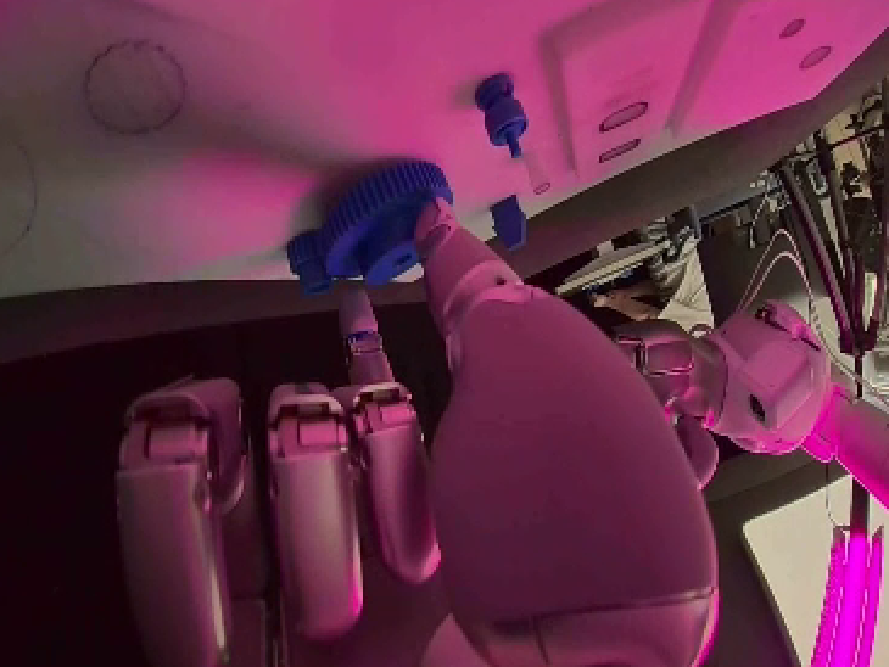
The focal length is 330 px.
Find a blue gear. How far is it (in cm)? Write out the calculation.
Pixel: (368, 232)
Endpoints: (352, 276), (416, 161)
Size in the image = sqrt((416 - 352)^2 + (276 - 161)^2) = 132 px
Physical size: about 5.1 cm
Distance = focal length * physical size / size in the image = 330 * 5.1 / 132 = 12.7 cm
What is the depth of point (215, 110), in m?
0.060
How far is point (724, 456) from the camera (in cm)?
223.2
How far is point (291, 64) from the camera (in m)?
0.060
